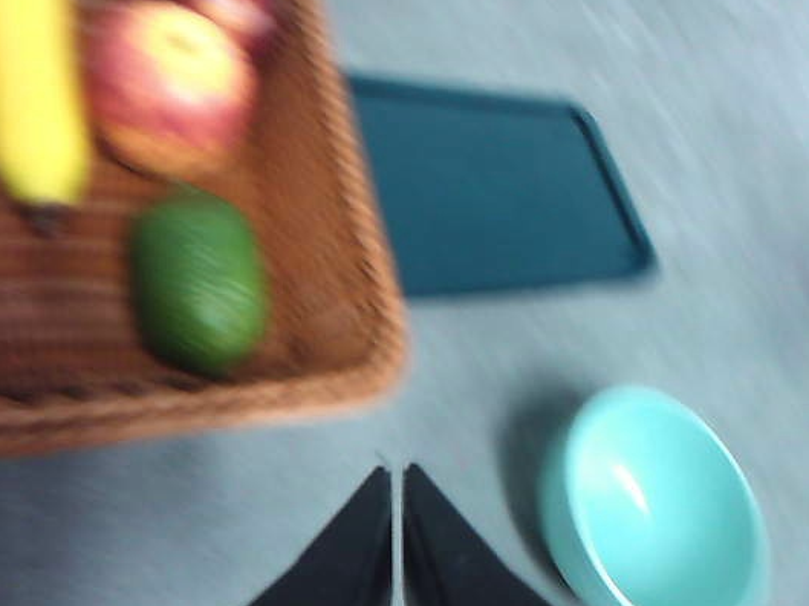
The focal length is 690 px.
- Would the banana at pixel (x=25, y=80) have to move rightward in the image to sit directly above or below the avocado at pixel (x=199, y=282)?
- yes
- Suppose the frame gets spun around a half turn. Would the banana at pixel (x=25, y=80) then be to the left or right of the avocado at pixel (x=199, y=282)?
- right
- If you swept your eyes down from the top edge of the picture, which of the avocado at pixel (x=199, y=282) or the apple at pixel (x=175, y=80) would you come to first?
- the apple
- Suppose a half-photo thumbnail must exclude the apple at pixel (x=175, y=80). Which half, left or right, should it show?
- right
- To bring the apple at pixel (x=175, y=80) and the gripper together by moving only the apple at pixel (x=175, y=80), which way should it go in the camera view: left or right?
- right
